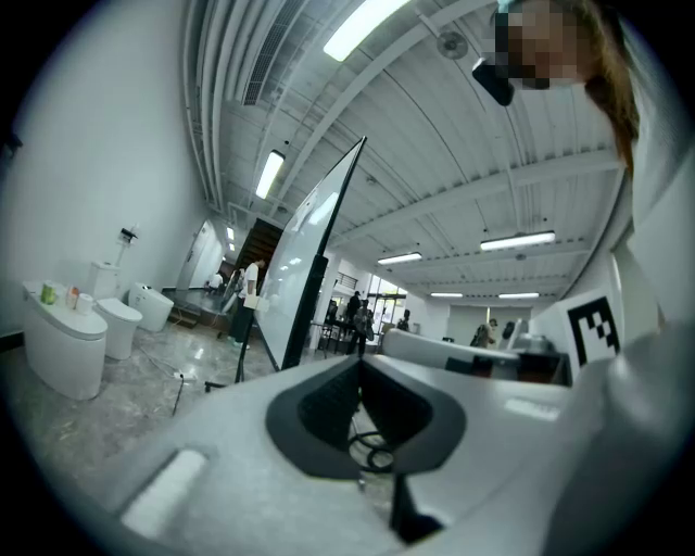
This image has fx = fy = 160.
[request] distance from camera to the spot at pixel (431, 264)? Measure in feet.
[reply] Around 12.3 feet.
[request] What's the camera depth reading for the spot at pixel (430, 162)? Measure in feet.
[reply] Around 4.9 feet.
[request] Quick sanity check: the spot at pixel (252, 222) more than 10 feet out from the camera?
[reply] Yes.
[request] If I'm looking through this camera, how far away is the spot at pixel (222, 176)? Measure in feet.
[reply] Around 7.5 feet.
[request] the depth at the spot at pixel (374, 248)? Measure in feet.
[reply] Around 12.9 feet.
